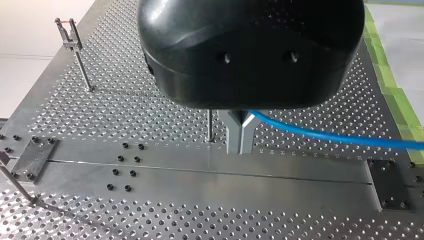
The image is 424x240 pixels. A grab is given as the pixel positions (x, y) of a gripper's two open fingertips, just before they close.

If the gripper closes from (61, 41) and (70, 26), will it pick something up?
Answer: Yes

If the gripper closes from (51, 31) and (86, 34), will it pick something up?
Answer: Yes

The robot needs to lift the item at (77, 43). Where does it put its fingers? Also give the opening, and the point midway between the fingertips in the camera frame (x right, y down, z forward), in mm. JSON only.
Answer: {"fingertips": [[55, 35], [81, 34]], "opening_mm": 49, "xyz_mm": [-278, -175, 581]}

